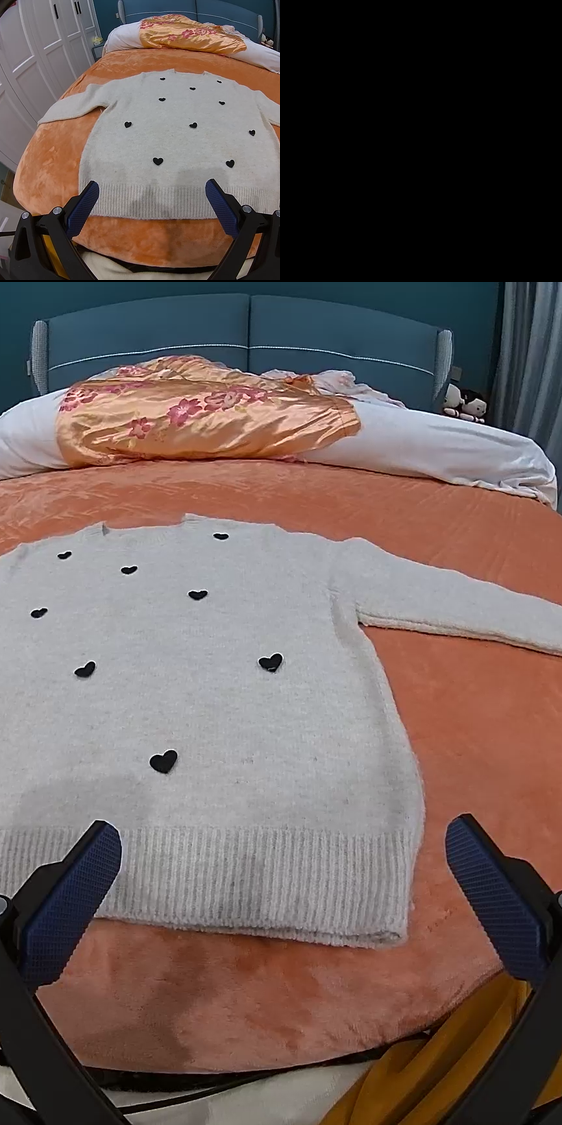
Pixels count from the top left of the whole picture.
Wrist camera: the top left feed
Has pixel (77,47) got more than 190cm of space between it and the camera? no
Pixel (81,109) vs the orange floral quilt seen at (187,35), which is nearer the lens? pixel (81,109)
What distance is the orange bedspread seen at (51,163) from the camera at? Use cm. 31.0cm
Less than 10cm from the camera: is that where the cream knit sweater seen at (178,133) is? no
